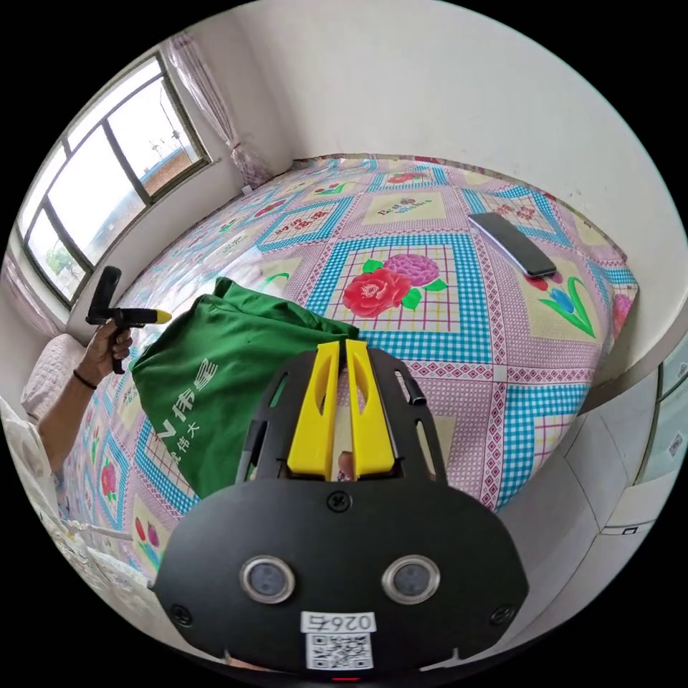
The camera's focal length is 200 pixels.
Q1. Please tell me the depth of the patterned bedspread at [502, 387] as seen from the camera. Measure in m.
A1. 0.23 m

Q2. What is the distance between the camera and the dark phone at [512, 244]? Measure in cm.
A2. 31 cm

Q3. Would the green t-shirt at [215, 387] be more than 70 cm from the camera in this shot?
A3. no

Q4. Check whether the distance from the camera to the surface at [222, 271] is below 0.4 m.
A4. no

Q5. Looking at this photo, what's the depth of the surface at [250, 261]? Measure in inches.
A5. 22 in

